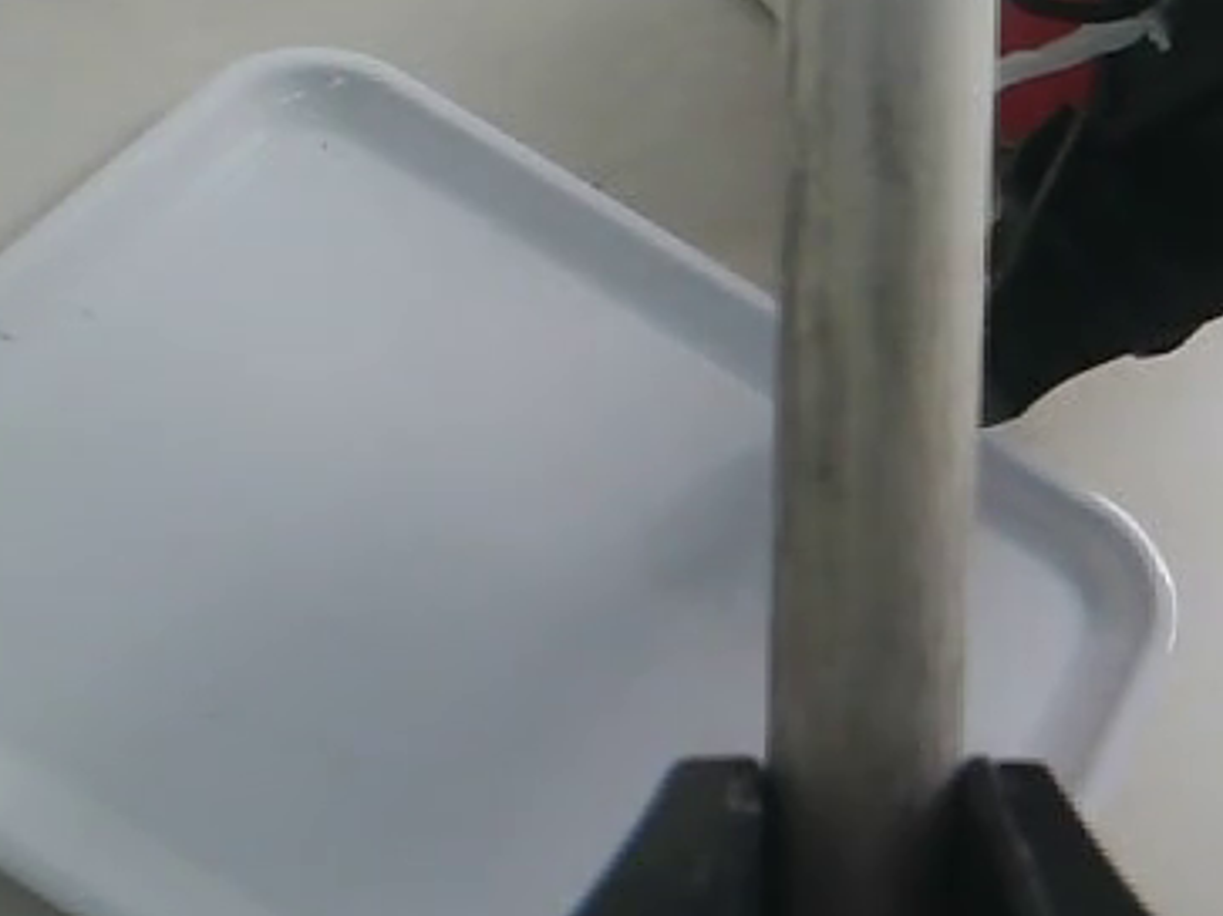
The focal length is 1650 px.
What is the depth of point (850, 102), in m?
0.104
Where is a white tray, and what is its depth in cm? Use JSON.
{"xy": [277, 567], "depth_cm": 34.5}
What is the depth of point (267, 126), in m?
0.400
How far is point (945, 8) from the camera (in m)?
0.104
